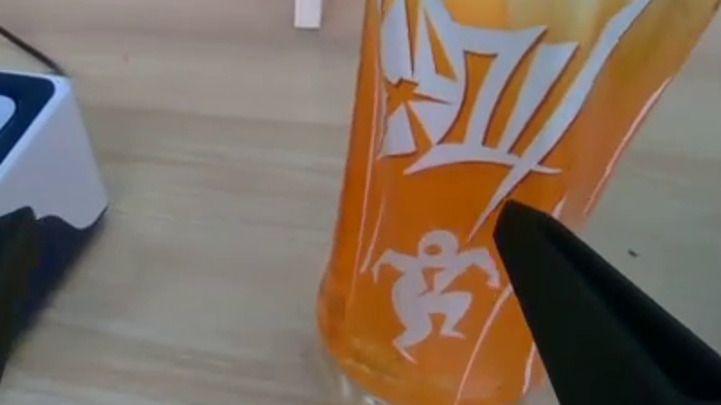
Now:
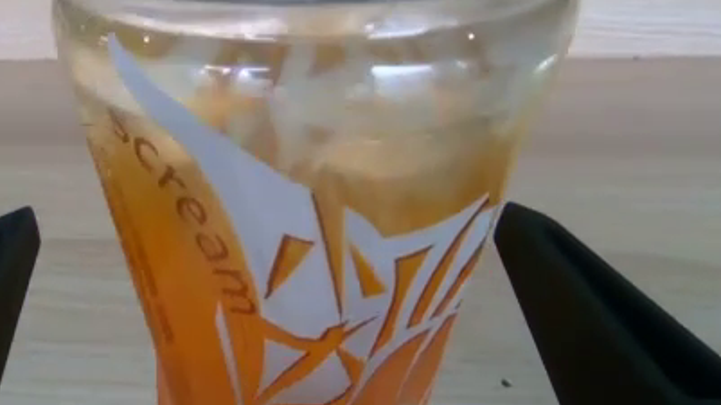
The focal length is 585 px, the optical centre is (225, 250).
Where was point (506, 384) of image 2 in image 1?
[632, 253]
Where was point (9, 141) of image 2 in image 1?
[168, 37]
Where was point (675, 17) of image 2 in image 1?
out of view
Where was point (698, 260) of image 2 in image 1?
out of view
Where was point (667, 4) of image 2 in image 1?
out of view
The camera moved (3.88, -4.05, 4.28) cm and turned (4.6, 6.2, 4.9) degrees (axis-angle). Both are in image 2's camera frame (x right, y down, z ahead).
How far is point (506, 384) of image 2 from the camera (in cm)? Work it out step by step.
In image 1: (632, 253)
Lens distortion: small
Without the rotation = (632, 253) rotated by (-4.6, -6.2, -4.9) degrees = (546, 268)
Shift in y = 268 - 384 = -116 px
Pixels from centre = 268 - 250 = 18 px
Depth = (focal length * move down - pixels from centre * move ahead) / shift = (585 * (-4.05) - 18 * 4.28) / (-116) = (-2369.25 - 77.04) / (-116) = -2446.29 / (-116) = 21.1 cm
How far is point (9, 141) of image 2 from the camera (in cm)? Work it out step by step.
In image 1: (168, 37)
Lens distortion: small
Without the rotation = (168, 37) rotated by (-4.6, -6.2, -4.9) degrees = (89, 94)
Shift in x = 89 - 9 = 80 px
Pixels from centre = 89 - 225 = -136 px
Depth = (focal length * move right - pixels from centre * move ahead) / shift = (585 * 3.88 - (-136) * 4.28) / 80 = (2269.8 - (-582.08)) / 80 = 2851.88 / 80 = 35.6 cm
